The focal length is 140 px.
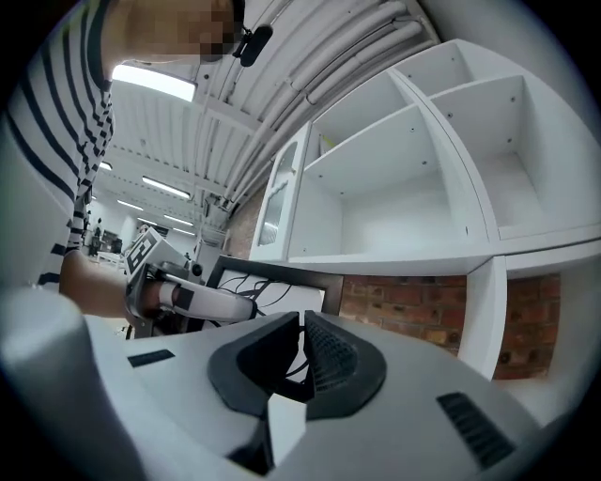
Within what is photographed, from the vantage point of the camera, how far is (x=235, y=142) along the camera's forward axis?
169.0 centimetres

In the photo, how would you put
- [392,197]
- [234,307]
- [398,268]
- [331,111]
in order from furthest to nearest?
[331,111]
[392,197]
[398,268]
[234,307]

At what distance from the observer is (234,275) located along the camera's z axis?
0.150m

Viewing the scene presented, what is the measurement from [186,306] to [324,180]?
1.708 feet

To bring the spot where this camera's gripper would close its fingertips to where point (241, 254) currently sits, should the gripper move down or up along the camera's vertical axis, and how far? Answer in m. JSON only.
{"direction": "down", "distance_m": 0.147}

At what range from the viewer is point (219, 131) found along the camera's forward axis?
4.965 feet

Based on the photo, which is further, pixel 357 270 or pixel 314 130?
pixel 314 130

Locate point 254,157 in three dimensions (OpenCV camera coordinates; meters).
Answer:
(-0.583, -1.033, 1.607)

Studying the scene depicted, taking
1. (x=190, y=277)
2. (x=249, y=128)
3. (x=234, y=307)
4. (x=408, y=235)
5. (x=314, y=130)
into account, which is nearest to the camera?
(x=234, y=307)

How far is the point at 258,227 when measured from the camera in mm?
615

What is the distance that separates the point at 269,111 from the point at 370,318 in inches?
79.20

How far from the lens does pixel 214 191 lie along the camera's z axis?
8.670ft

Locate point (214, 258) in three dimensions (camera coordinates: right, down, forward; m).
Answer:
(-1.416, 0.322, 2.112)

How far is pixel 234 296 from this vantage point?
0.116m

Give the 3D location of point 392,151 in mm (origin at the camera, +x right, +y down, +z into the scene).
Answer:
(251, -242, 318)

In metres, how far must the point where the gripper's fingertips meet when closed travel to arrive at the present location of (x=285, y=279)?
0.030

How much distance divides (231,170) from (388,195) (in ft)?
8.660

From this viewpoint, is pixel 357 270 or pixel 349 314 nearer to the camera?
pixel 357 270

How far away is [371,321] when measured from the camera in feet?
1.403

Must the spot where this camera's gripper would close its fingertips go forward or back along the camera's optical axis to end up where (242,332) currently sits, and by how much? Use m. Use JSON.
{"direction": "back", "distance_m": 0.038}

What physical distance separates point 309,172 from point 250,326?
49.1cm

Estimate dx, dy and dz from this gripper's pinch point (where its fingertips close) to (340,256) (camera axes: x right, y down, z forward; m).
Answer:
(0.079, -0.021, 0.147)

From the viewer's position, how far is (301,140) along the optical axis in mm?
532

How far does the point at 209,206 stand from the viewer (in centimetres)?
301.7

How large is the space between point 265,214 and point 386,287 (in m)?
0.557

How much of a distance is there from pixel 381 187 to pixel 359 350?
21.71 inches

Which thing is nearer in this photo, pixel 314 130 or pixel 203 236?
pixel 314 130
